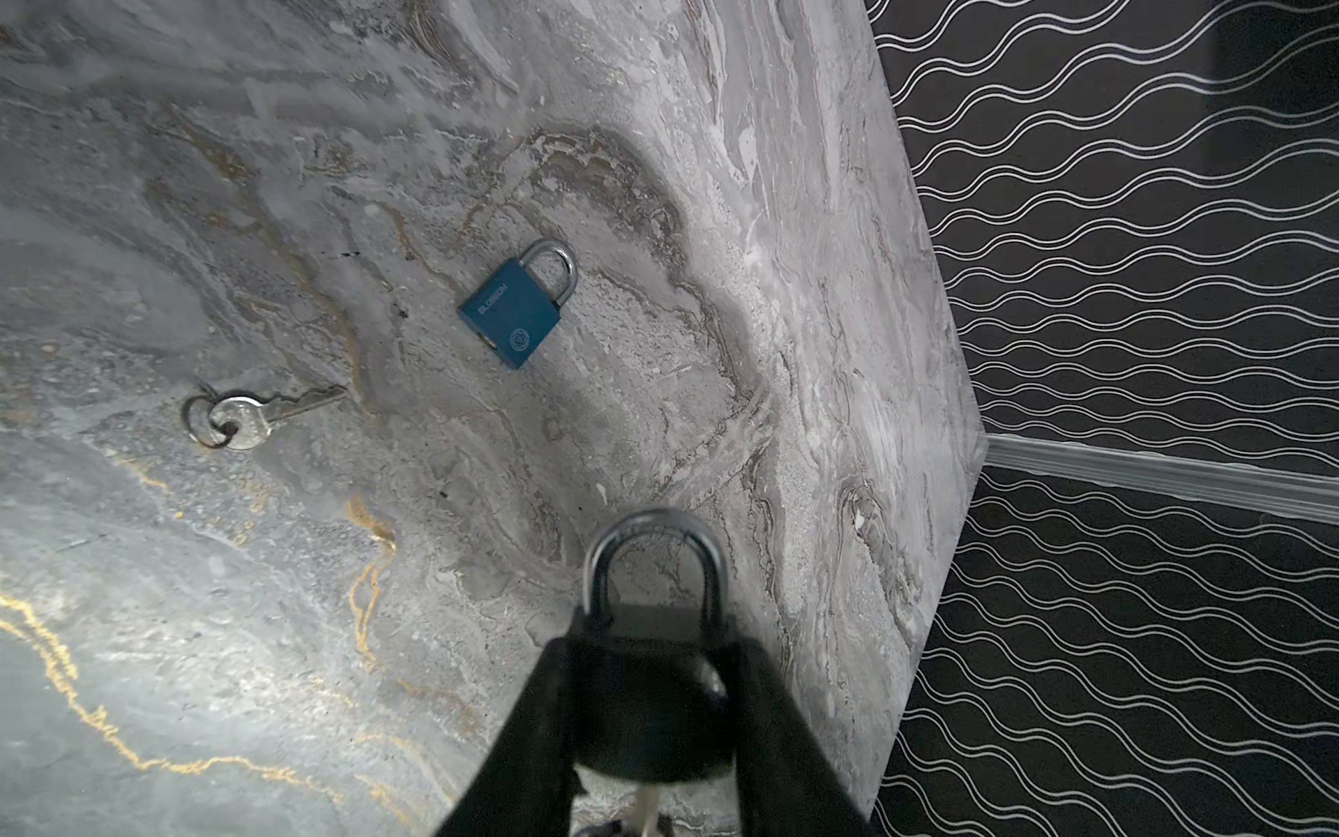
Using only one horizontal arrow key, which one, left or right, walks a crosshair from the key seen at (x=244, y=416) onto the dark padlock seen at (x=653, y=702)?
Right.
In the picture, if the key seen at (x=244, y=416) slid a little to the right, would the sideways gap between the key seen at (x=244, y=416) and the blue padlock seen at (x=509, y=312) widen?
No.
